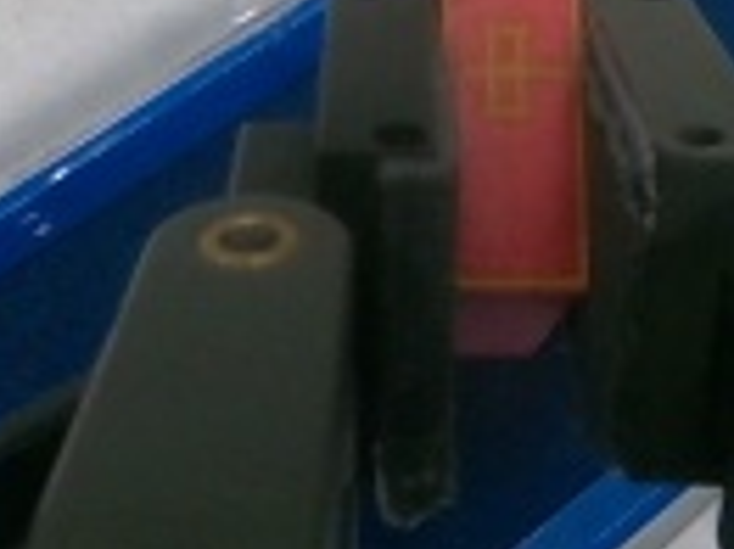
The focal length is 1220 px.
What is the depth value of the red card at pixel <512, 81>, in cm? Roughly is fine. Leave out the unit.

10

Could you tell me how far apart the red card at pixel <512, 81> and the surface at <58, 338> really are, in cm? Roughly is fine. Leave out the unit.

8

The surface at <58, 338> and the surface at <193, 47>: which is further from the camera?

surface at <193, 47>

